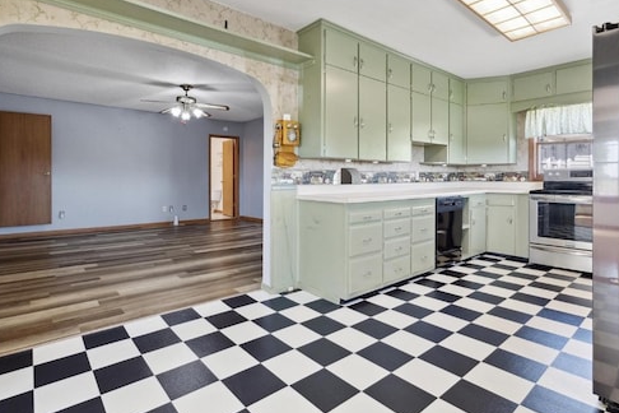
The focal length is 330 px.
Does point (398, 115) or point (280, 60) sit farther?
point (398, 115)

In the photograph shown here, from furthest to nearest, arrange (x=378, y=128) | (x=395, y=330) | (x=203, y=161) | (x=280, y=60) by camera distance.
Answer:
(x=203, y=161) → (x=378, y=128) → (x=280, y=60) → (x=395, y=330)

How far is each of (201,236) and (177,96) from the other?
96.4 inches

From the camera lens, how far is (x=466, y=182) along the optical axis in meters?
5.56

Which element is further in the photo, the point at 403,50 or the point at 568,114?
the point at 568,114

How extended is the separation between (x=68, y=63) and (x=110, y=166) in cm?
277

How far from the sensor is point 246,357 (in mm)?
2058

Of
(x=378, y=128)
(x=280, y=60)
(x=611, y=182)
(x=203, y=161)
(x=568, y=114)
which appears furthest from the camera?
(x=203, y=161)

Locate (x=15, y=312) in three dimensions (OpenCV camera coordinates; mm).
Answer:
(-2340, 839, 2521)

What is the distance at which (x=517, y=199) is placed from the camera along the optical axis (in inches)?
176

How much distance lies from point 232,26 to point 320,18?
816 millimetres

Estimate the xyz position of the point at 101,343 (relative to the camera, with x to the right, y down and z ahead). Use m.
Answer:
(-1.37, 0.89, 2.14)

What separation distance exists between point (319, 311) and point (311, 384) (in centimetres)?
95

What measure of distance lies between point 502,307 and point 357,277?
1179mm

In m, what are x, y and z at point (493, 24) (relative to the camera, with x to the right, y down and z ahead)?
(1.65, -1.66, 3.05)

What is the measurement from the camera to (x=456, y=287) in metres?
3.41

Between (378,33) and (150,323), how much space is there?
3328 millimetres

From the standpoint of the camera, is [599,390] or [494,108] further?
[494,108]

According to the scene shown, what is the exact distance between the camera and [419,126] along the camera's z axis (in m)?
4.31

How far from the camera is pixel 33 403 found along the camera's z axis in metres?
1.58

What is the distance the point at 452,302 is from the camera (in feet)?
9.89

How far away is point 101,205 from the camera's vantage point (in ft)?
20.0

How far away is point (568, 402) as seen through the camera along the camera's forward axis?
1802 millimetres
